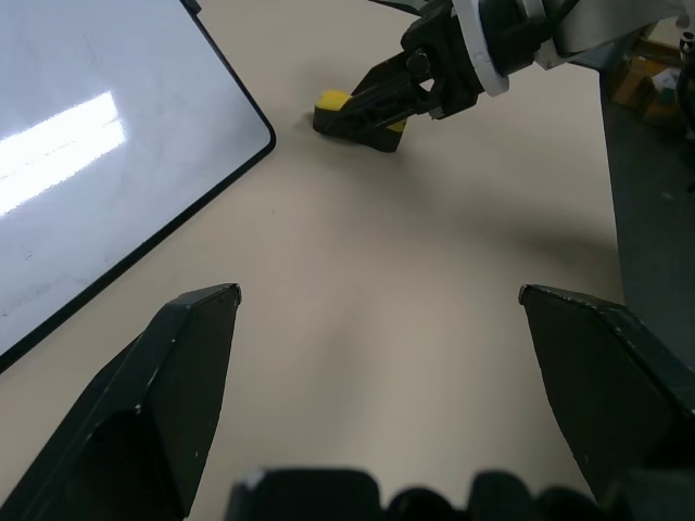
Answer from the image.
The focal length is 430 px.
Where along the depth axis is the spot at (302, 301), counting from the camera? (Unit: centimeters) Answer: 21.8 centimeters.
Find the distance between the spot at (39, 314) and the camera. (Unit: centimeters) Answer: 16.8 centimeters.
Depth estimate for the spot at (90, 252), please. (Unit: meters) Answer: 0.187 meters.
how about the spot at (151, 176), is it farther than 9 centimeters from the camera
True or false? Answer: True.
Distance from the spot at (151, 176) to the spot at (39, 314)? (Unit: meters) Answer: 0.084 meters.
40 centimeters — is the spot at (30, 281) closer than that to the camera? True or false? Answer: True.
